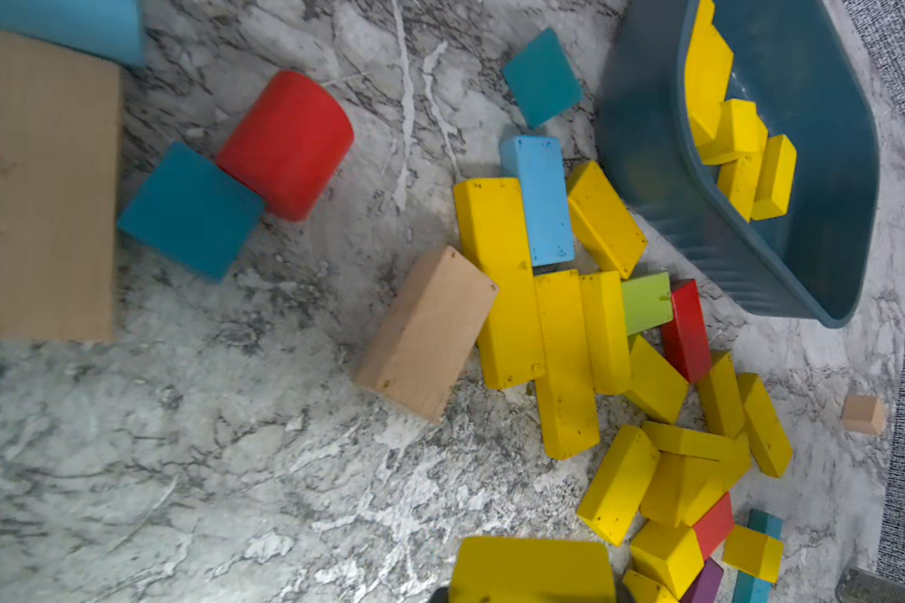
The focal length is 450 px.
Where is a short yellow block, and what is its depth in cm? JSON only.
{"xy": [608, 509], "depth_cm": 25.3}
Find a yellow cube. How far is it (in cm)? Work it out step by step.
Pixel: (666, 549)
Edge pixels: (650, 577), (687, 526)
Span in pixels = √((687 - 650)² + (577 - 526)²) = 63 px
Real span ≈ 3.6 cm
Distance from the camera = focal length · real span / span in pixels = 450 · 3.6 / 63 = 25.7 cm
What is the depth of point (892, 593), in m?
0.47
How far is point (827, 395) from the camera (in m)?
0.46
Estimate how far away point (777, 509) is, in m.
0.40
